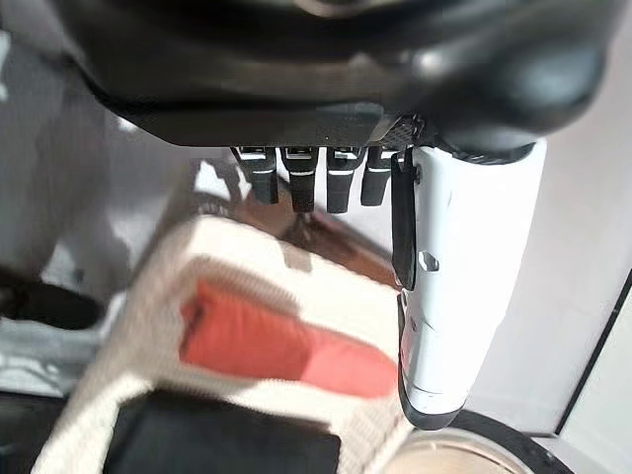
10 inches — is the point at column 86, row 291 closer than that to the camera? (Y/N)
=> N
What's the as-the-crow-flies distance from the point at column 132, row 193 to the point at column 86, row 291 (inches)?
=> ~7.2 inches
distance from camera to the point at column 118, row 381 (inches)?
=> ~10.2 inches
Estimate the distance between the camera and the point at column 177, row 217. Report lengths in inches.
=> ~22.3 inches
